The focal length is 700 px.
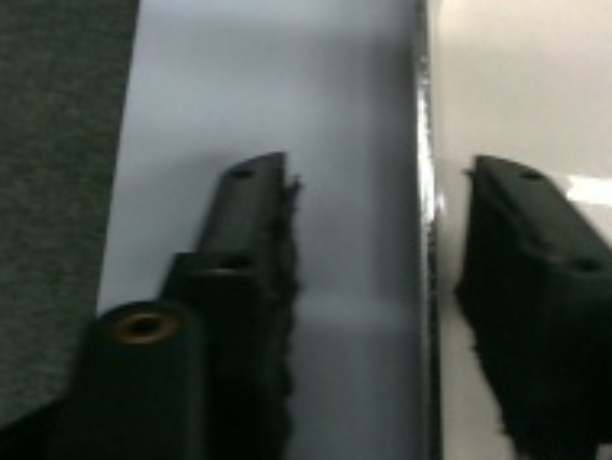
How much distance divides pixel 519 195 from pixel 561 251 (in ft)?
0.042

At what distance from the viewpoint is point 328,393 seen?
106 mm

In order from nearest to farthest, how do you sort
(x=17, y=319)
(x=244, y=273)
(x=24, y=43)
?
(x=244, y=273), (x=17, y=319), (x=24, y=43)

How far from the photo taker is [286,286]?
91 millimetres

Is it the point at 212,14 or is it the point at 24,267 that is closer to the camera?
the point at 212,14

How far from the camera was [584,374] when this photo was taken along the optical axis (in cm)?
7.4

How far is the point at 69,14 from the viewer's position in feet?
2.546

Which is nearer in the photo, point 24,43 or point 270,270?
point 270,270

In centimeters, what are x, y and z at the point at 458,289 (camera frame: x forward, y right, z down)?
(11.0, 2.4, 0.9)

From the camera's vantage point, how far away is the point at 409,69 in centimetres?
12.3

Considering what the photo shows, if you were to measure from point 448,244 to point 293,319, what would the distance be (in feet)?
0.092

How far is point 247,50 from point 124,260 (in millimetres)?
42

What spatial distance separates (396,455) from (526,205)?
43 mm

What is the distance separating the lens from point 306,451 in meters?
0.103

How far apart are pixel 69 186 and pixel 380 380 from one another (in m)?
0.677

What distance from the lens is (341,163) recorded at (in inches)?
4.58

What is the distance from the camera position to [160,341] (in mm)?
67

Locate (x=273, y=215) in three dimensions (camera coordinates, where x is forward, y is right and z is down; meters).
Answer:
(0.087, -0.004, -0.002)

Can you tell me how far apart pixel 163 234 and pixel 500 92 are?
0.207 ft

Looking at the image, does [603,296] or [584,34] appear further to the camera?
[584,34]

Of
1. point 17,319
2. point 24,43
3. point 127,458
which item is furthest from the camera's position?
point 24,43

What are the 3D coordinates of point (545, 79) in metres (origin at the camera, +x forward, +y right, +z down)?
(0.125, 0.043, -0.027)

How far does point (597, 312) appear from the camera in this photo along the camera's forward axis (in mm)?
72
